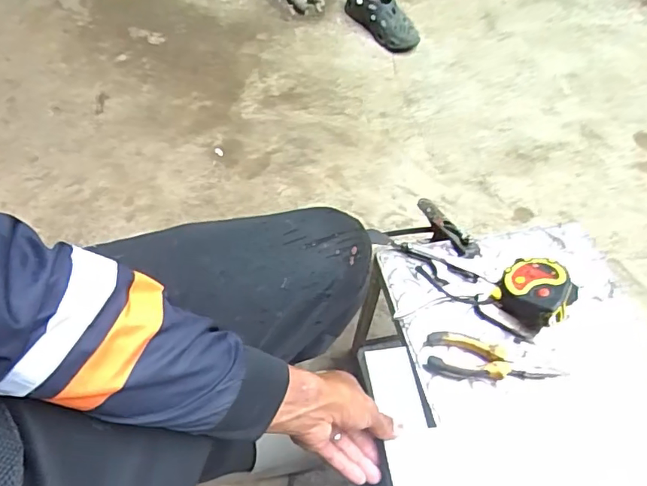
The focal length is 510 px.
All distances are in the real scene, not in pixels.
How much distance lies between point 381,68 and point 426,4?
0.393 meters

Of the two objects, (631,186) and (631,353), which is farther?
(631,186)

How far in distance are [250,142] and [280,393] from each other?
2.975ft

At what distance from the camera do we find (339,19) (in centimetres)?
159.1

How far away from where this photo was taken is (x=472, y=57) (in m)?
1.537

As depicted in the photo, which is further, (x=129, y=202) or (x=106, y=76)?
(x=106, y=76)

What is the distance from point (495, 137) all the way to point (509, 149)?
0.172 ft

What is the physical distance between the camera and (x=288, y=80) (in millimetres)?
1381

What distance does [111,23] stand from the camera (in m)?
1.361

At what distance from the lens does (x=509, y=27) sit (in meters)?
1.635

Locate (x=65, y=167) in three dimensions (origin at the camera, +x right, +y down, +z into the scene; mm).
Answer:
(-591, -171, 1150)

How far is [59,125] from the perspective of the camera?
47.87 inches

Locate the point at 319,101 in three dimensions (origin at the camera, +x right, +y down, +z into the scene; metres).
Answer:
(-0.015, -0.365, 1.372)

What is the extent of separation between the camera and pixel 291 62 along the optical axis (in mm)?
1425

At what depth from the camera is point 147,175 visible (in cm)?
113.7

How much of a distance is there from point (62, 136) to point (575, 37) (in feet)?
4.820

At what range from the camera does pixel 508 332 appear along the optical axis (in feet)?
2.128

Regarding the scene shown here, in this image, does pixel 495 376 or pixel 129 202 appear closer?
pixel 495 376

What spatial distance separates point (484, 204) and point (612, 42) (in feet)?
2.794

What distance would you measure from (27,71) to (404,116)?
0.939 meters

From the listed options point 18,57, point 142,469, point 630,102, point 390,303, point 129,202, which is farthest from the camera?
point 630,102

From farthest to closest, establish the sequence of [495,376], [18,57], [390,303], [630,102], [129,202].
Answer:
[630,102], [18,57], [129,202], [390,303], [495,376]

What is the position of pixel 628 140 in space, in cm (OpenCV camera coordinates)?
(74.5, -24.7, 134.3)
